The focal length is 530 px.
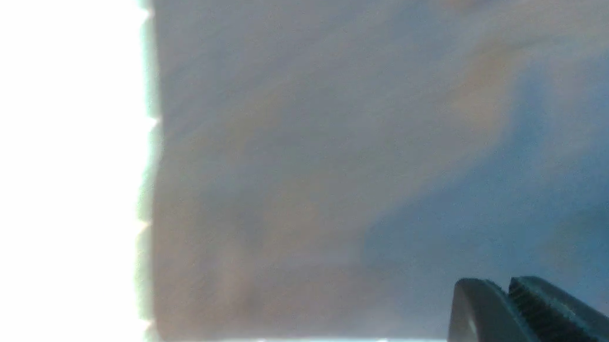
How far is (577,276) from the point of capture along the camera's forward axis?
0.643 feet

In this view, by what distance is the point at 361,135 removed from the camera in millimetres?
193

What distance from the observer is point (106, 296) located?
192mm

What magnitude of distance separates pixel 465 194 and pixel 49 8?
0.160 metres

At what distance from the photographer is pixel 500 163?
19.4 centimetres

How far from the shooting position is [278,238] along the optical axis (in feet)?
0.642

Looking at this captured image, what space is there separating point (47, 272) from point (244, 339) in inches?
2.99

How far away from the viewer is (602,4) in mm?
191

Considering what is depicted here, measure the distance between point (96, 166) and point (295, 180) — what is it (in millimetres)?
71

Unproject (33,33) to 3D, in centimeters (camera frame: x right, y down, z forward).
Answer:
(-9.3, -4.7, 18.1)

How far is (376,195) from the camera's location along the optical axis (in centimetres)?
19.5

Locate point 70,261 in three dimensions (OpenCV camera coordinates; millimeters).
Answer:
(-84, 33, 189)

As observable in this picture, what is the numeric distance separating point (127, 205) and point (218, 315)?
0.053 meters

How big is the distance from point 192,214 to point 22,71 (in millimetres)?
76

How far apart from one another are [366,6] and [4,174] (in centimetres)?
14.0

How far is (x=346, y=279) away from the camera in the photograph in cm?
19.8

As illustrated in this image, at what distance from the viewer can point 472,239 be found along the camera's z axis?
0.196 m

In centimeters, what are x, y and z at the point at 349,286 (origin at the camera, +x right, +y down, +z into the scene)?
(1.7, 4.4, 19.8)
